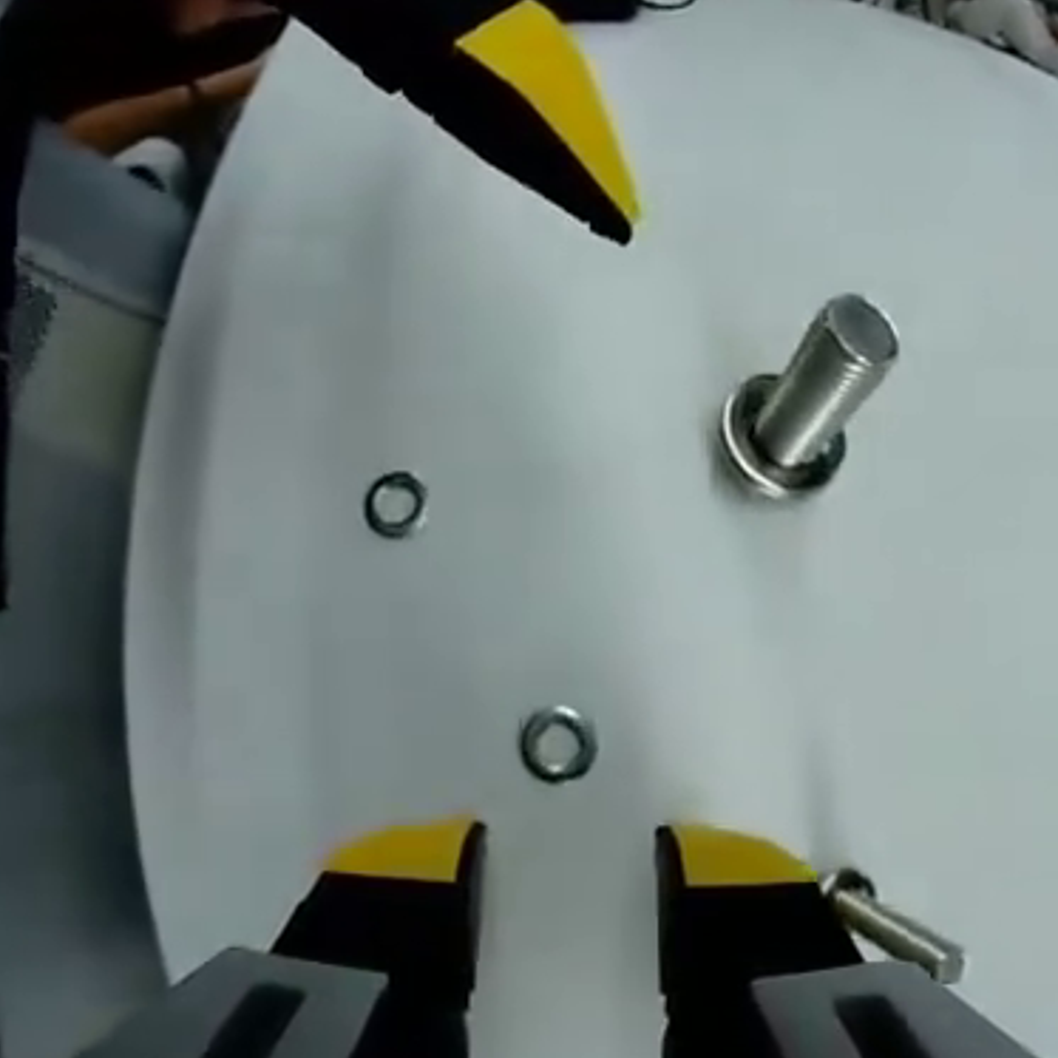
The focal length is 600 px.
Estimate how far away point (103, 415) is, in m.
0.19
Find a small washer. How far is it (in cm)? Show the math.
Location: (551, 721)
Edges: (520, 754), (595, 735)
Size in the image = √((595 - 520)² + (754 - 735)²) = 77 px
Physical size ≈ 1.9 cm
Distance from the camera = focal length × physical size / size in the image = 600 × 1.9 / 77 = 14.8 cm
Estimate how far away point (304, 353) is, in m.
0.18
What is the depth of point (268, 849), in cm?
14.4
